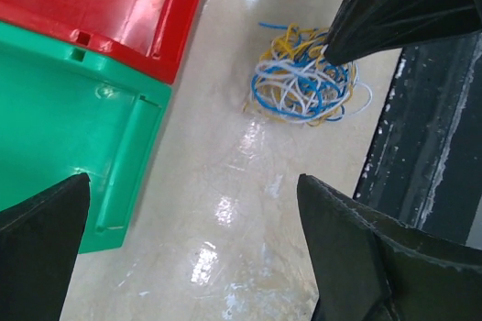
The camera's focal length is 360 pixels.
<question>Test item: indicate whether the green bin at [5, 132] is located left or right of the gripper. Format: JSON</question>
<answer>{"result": "left"}</answer>
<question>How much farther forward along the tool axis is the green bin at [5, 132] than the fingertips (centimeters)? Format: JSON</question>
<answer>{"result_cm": 9.5}</answer>
